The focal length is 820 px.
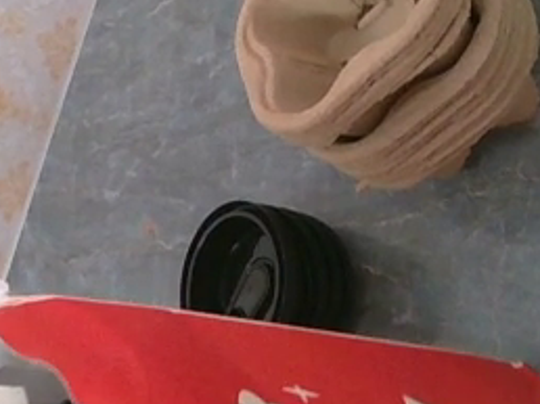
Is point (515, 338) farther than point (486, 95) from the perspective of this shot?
Yes

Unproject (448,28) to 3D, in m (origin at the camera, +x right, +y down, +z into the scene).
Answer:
(0.065, -0.063, 0.311)

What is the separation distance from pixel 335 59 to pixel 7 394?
0.256m

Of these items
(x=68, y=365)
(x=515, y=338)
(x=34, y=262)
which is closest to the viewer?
(x=68, y=365)

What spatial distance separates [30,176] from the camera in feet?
2.591

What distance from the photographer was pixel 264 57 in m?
0.369

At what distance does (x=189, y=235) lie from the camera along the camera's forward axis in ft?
1.791

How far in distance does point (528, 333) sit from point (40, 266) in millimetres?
428

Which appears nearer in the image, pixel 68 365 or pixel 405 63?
pixel 68 365

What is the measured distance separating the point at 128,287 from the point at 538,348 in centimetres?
30.8

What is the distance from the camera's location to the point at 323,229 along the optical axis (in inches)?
17.31

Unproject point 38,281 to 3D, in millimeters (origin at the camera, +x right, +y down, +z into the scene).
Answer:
(-192, 66, 667)

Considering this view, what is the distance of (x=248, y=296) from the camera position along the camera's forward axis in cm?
43.2

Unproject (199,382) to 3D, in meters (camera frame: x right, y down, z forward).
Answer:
(-0.017, 0.042, 0.189)

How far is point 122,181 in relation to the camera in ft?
2.018

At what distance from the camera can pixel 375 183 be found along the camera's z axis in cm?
37.1

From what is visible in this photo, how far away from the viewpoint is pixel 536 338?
1.206 feet

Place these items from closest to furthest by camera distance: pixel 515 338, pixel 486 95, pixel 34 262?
pixel 486 95 → pixel 515 338 → pixel 34 262

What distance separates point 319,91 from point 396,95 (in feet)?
0.124

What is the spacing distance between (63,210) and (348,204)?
0.966ft

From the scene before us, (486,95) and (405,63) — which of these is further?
(486,95)

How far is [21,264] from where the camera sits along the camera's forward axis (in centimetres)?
69.2

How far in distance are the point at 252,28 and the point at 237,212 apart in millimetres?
96
